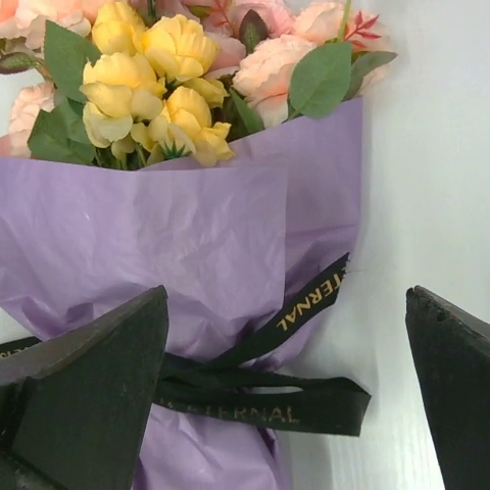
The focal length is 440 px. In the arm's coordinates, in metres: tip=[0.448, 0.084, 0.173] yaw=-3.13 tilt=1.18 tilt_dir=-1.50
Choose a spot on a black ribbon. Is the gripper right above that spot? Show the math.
Black ribbon: at (211, 388)
Where the gripper would land: (323, 336)
Error right in the picture ≈ -0.060 m
Error up in the picture ≈ -0.032 m
Picture right, in the arm's axes = (cos(yaw), sin(yaw)) = (cos(-3.13), sin(-3.13)) = (-1.000, -0.012)
Picture up, in the arm's axes = (-sin(yaw), cos(yaw)) = (0.012, -1.000)
Move = error right × picture right + error up × picture up = -0.060 × (-1.000, -0.012) + (-0.032) × (0.012, -1.000) = (0.060, 0.033) m
Goal = tip + move = (0.448, 0.084) + (0.060, 0.033) = (0.508, 0.117) m
Distance to move = √(0.060² + 0.033²) = 0.068 m
Lined up (within 0.02 m)? 0.068 ≥ 0.02, so no
